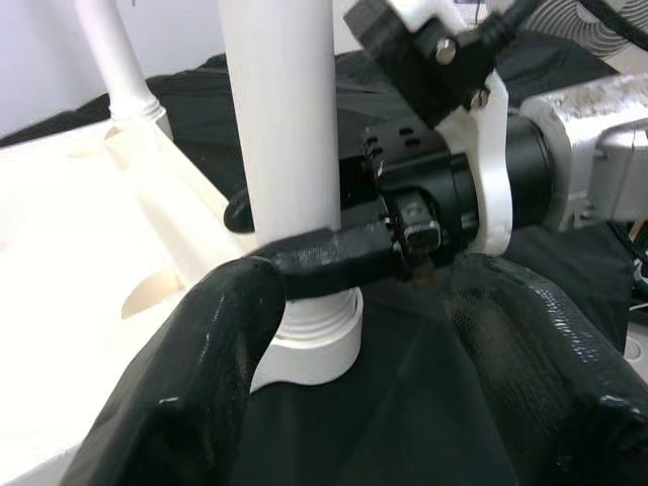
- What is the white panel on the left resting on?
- The white panel is resting on a black cloth.
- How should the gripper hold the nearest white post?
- Wrap the fingers around its smooth shaft.
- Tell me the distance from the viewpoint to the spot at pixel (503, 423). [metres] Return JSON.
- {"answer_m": 0.072}
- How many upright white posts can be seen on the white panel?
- Two
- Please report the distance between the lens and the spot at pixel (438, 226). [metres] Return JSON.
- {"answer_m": 0.146}
